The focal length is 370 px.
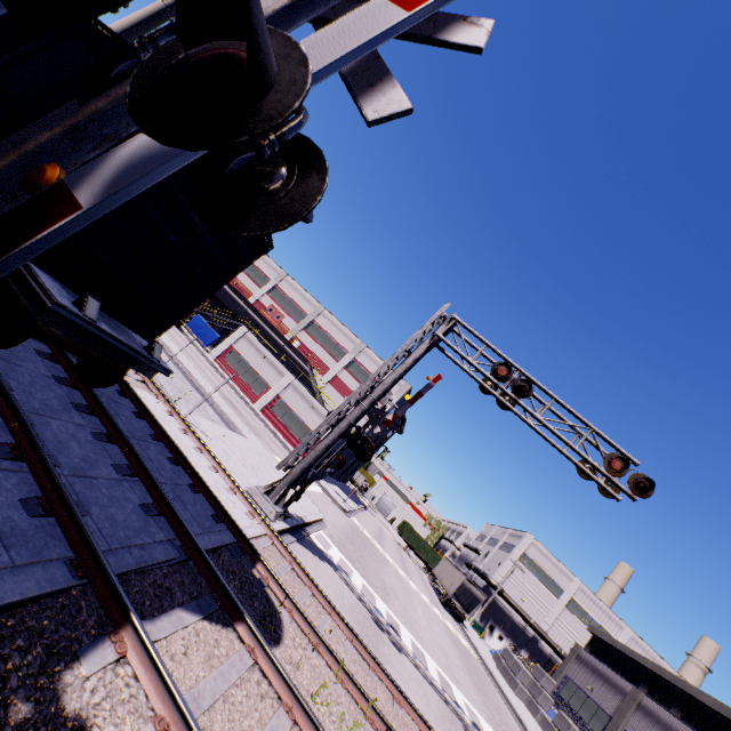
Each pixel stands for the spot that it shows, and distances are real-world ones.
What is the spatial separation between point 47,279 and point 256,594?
6284 millimetres

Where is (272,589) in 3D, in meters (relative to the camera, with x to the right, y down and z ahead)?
(-1.90, 4.58, 7.46)

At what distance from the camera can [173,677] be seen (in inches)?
152

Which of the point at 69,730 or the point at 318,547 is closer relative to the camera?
the point at 69,730

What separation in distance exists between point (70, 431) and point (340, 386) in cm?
4060

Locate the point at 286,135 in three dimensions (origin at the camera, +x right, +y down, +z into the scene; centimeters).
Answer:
(-41, -118, 188)

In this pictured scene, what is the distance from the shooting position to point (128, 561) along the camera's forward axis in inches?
178

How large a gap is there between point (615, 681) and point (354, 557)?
23835 millimetres

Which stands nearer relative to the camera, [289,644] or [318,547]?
[289,644]

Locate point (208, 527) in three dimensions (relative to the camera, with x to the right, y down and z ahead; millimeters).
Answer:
(-3073, 3163, 7152)

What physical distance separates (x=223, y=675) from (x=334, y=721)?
2.66 metres

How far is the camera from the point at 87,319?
5352 millimetres

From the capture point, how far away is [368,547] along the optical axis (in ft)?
87.1

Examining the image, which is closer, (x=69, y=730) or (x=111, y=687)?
(x=69, y=730)

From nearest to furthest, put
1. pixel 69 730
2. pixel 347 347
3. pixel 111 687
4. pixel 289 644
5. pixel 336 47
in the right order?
pixel 336 47, pixel 69 730, pixel 111 687, pixel 289 644, pixel 347 347

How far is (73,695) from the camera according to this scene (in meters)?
3.01

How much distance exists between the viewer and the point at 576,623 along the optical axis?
4988cm

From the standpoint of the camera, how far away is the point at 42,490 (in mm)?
4230

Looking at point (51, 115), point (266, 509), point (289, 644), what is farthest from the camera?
point (266, 509)

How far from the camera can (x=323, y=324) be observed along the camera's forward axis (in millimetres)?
49469

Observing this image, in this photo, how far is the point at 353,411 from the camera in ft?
40.1

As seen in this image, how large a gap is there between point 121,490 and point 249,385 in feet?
111

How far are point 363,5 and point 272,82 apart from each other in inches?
42.5
